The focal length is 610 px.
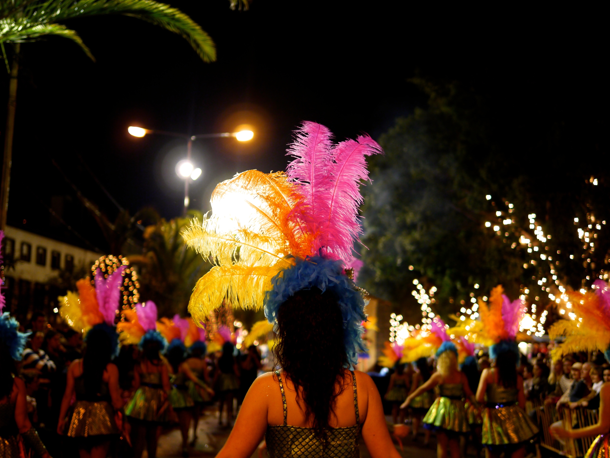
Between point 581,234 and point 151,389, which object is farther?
point 581,234

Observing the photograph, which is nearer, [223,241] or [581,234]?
[223,241]

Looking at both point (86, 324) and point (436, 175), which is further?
point (436, 175)

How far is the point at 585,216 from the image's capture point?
59.0 feet

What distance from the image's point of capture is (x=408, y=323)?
40.7 meters

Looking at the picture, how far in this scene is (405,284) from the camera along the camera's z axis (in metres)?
31.3

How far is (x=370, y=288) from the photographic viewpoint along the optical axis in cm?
3165

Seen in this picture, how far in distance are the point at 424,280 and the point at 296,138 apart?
26.4 metres

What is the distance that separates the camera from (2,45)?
661 cm

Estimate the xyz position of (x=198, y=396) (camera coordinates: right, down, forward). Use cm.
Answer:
(-216, 341, 1240)

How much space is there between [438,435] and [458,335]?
179 centimetres

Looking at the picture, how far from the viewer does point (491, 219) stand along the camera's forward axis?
21.9 m

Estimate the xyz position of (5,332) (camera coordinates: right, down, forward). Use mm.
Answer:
(-2594, 895, 5277)

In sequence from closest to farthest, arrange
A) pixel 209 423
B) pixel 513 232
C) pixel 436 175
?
pixel 209 423 → pixel 513 232 → pixel 436 175

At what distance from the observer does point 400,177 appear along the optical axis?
25.9m

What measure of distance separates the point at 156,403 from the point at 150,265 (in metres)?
20.3

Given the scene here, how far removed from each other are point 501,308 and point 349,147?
6529 millimetres

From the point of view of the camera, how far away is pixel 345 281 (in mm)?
3048

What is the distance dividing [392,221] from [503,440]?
62.3ft

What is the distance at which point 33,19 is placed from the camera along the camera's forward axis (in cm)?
679

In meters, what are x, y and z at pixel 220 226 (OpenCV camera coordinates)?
(-0.46, -0.01, 3.35)

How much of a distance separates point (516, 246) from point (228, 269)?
1898cm

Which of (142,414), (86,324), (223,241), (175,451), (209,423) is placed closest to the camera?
(223,241)
